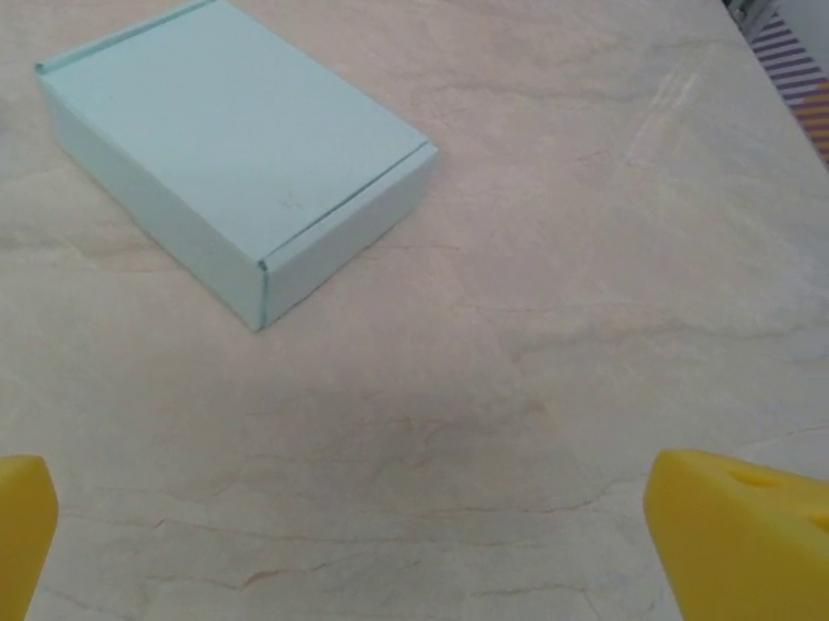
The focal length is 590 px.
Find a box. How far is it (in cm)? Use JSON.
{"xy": [244, 154], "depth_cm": 24.3}
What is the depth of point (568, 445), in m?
0.229
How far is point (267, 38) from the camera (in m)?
0.291
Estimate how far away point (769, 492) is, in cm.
7.4
